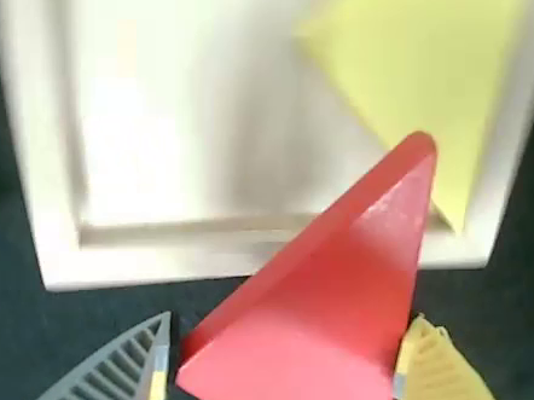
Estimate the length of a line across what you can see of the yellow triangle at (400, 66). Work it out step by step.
Real size ≈ 5.8 cm
Opposite edges: (298, 34), (499, 97)
Size in the image = √((499 - 298)² + (97 - 34)²) = 211 px
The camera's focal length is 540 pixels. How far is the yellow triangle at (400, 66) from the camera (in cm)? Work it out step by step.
Distance = focal length · real size / size in the image = 540 · 5.8 / 211 = 14.8 cm
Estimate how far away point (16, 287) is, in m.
0.162
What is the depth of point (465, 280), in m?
0.176
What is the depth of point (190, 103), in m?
0.144
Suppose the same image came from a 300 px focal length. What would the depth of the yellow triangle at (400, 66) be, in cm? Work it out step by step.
Distance = focal length · real size / size in the image = 300 · 5.8 / 211 = 8.2 cm
